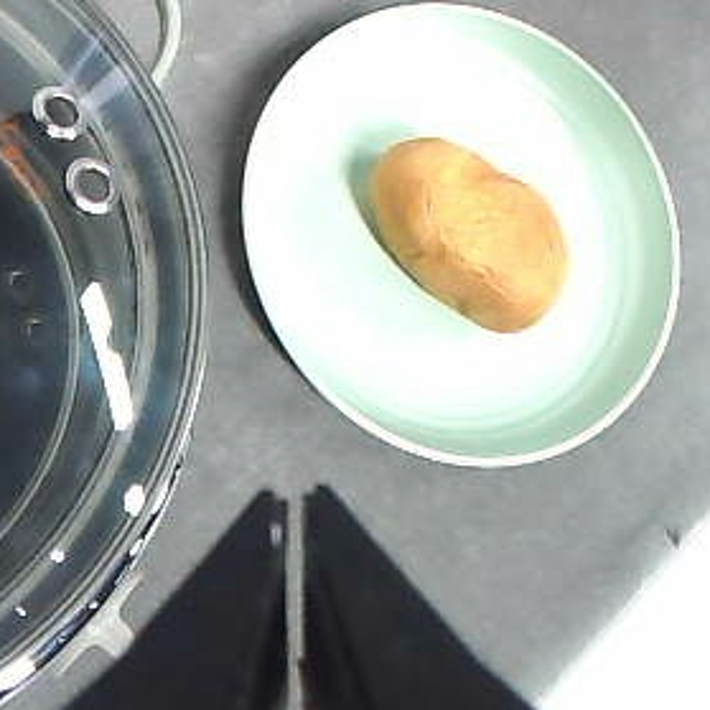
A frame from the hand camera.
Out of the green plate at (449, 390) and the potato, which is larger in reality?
the green plate
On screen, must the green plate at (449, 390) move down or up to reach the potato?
up
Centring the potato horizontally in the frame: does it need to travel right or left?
left
